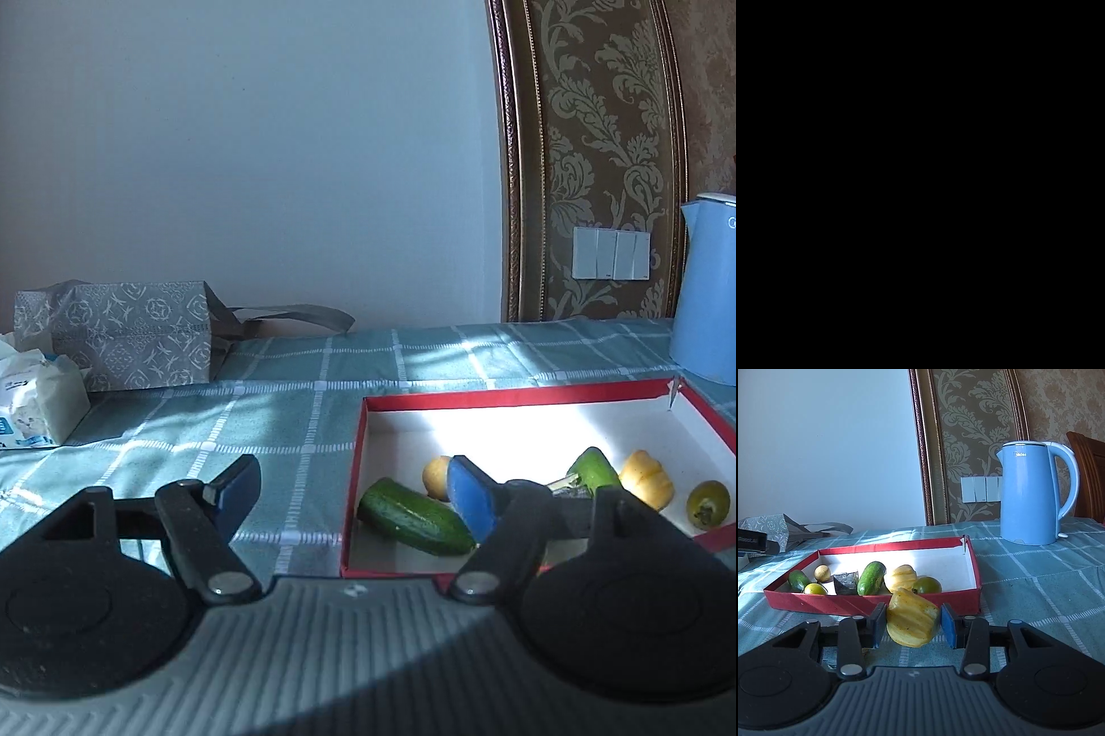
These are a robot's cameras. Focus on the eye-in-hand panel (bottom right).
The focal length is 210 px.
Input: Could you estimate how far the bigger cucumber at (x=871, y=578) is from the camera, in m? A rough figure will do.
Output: About 0.28 m.
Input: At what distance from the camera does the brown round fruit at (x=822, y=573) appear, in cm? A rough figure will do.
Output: About 33 cm.
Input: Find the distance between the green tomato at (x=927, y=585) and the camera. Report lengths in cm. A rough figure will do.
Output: About 25 cm.
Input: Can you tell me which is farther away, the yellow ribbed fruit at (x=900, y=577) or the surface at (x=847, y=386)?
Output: The surface at (x=847, y=386).
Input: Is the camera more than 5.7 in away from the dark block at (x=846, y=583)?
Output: Yes.
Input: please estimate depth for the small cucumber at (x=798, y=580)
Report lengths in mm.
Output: About 292 mm.
